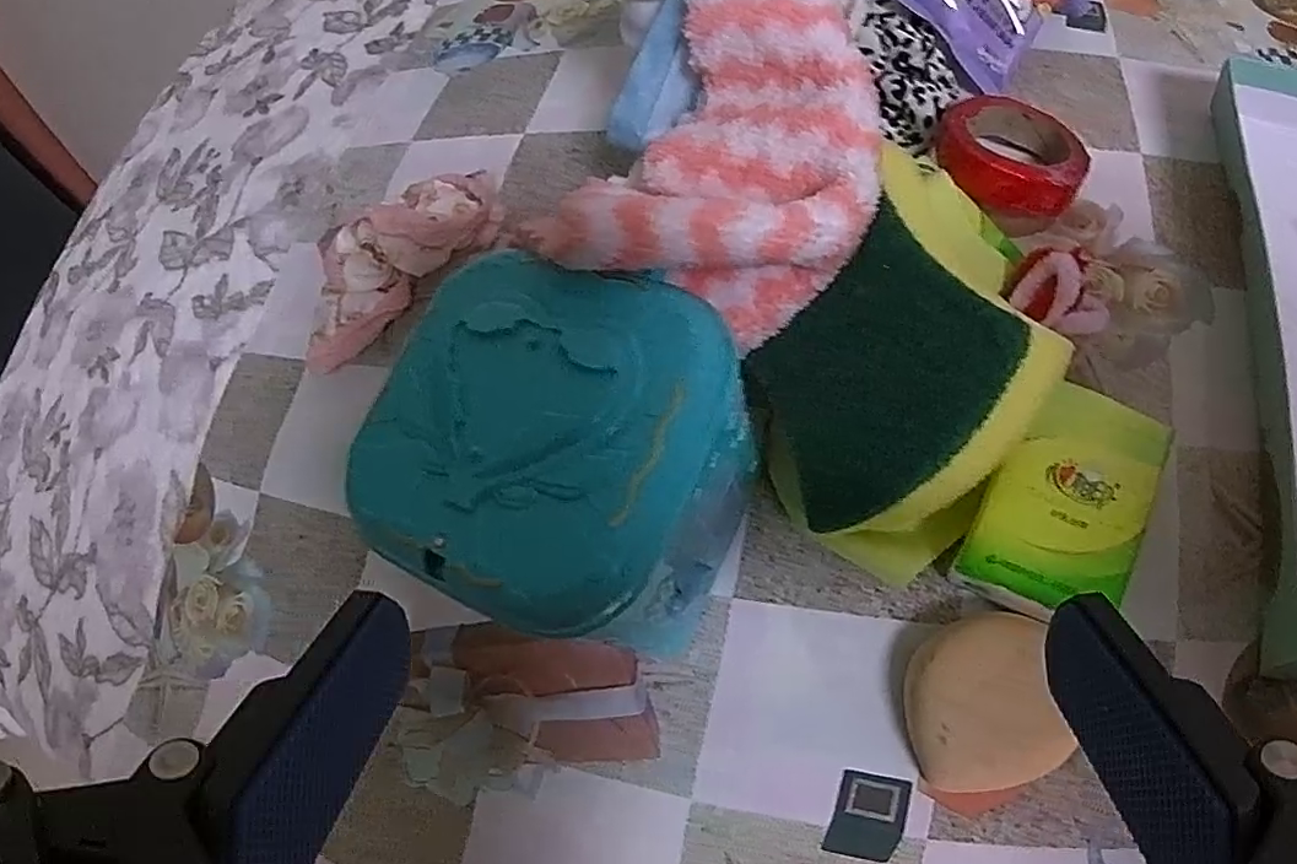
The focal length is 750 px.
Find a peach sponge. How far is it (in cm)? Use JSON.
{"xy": [984, 705], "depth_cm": 17.4}
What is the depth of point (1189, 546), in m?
0.19
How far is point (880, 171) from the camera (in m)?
0.19
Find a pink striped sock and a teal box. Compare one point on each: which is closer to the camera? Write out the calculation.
Pink striped sock: pixel (774, 115), depth ~ 18.7 cm
Teal box: pixel (542, 436), depth ~ 14.8 cm
Depths: 14.8 < 18.7
Closer to the camera: teal box
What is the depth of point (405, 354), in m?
0.17
